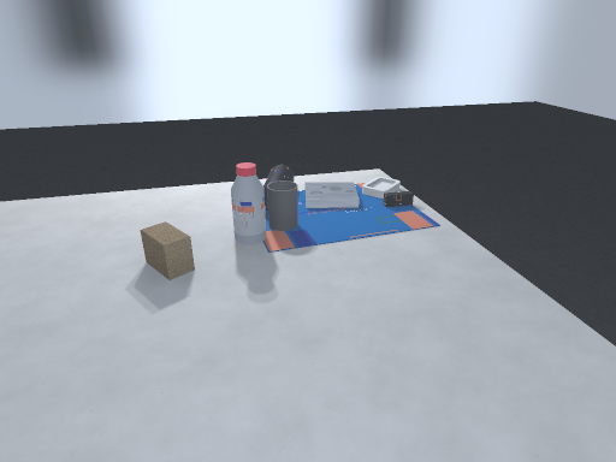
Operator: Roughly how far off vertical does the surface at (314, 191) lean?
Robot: 88°
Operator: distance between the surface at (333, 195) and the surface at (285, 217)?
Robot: 146 millimetres
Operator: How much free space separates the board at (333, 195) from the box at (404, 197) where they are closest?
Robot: 50 millimetres
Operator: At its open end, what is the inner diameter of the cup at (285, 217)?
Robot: 47 millimetres
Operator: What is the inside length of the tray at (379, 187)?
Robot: 64 millimetres
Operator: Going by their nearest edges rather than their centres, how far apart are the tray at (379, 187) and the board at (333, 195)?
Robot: 17 millimetres
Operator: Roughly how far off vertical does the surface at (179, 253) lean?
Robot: 0°
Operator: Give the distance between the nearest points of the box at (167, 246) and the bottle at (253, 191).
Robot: 95 millimetres
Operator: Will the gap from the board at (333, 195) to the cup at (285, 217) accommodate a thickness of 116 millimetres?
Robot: no
